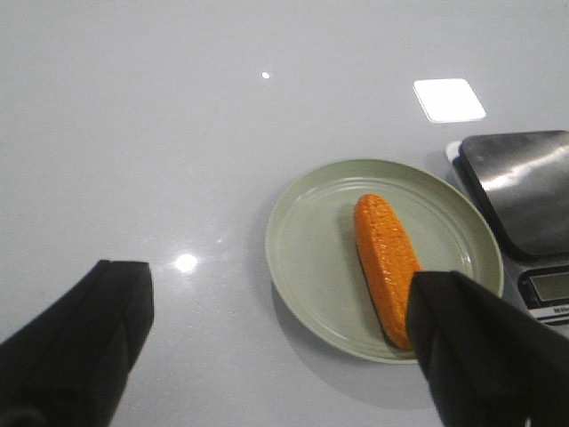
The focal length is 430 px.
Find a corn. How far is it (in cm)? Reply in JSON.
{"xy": [384, 253], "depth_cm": 34.1}
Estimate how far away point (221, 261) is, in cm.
38.0
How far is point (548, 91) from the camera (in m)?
0.557
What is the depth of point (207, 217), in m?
0.408
